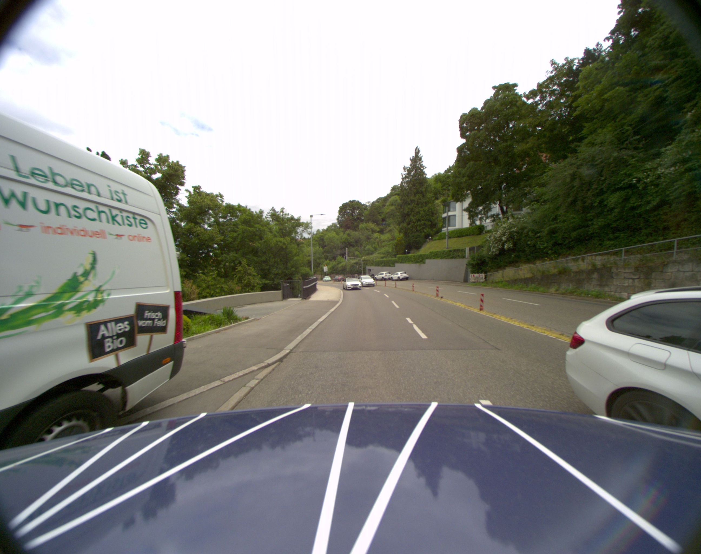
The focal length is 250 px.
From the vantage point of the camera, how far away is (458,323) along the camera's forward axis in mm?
8270

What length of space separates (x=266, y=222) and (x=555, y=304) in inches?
991

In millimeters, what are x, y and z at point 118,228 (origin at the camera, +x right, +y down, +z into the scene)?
(-2090, -460, 2207)

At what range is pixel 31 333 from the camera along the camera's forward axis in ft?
5.18

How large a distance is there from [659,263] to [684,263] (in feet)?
2.40

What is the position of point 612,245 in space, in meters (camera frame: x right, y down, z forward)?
(13.83, -1.82, 13.03)

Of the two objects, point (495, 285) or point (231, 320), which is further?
point (495, 285)

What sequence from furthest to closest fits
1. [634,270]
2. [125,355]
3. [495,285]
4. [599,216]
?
[495,285]
[599,216]
[634,270]
[125,355]

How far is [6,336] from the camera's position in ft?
4.79

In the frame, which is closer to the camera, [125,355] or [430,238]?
[125,355]

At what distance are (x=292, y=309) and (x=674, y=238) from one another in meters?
17.4

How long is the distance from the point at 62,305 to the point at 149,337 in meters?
0.77

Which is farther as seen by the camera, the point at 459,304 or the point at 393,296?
the point at 393,296

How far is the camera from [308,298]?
18646 millimetres

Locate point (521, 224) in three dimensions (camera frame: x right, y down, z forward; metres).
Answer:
(13.46, -4.40, 19.54)

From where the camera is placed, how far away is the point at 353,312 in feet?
39.5

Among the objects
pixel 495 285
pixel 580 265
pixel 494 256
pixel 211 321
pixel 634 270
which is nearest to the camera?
pixel 211 321

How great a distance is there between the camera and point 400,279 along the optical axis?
43.7m

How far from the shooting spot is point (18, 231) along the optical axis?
5.06ft

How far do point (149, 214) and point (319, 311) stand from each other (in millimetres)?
9621

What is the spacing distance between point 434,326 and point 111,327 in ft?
24.9

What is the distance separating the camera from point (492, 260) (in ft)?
80.0

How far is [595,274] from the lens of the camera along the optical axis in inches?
488
